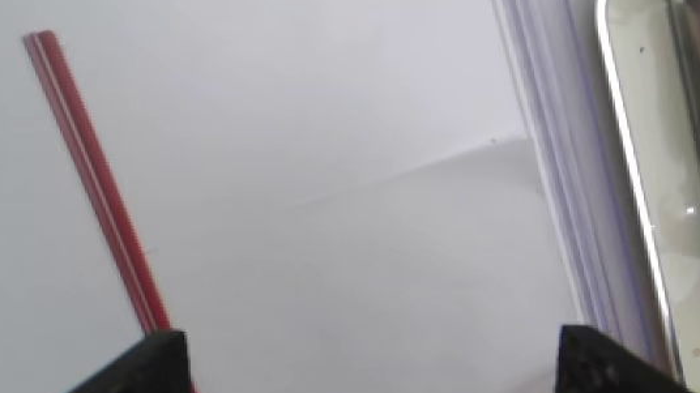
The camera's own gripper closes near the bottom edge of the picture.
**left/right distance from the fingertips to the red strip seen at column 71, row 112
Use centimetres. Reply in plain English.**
Taken left-right from the claw, the red strip seen at column 71, row 112 is located 10.6 centimetres to the left.

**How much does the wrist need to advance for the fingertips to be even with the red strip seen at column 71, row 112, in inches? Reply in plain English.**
Along the tool axis, the red strip seen at column 71, row 112 sits beyond the tool tip by 5.0 inches.

